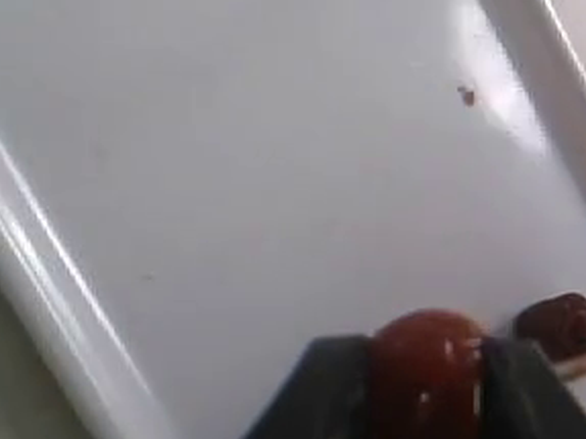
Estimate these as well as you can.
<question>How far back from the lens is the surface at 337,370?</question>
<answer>106 mm.</answer>
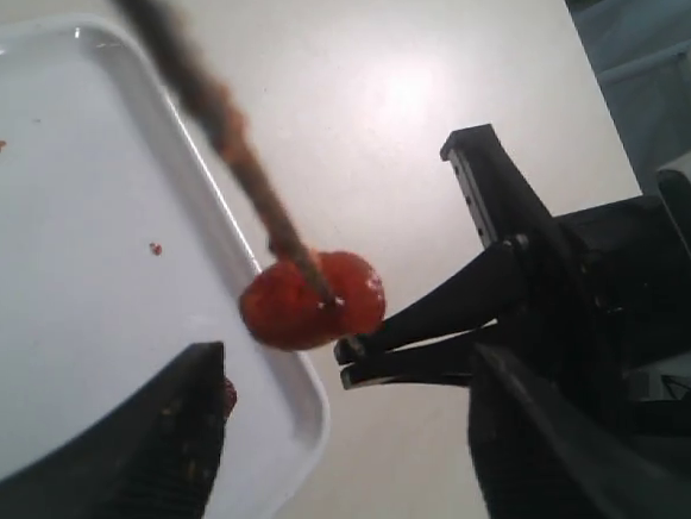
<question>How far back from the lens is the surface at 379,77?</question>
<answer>449 mm.</answer>
